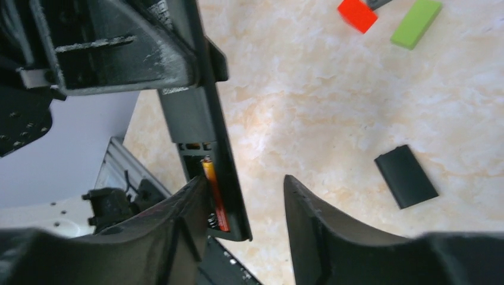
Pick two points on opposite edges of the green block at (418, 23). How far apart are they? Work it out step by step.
Real size ≈ 2.8 cm
Edges: (406, 15), (427, 30)
Size in pixels = √((427 - 406)² + (30 - 15)²) = 26 px
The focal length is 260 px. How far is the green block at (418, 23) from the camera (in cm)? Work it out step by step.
Depth = focal length × real size / size in pixels = 260 × 2.8 / 26 = 28.0 cm
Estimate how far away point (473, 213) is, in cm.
24.6
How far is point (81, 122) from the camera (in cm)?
63.7
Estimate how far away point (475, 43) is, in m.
0.260
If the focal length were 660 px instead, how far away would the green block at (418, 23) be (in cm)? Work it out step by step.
Depth = focal length × real size / size in pixels = 660 × 2.8 / 26 = 71.1 cm
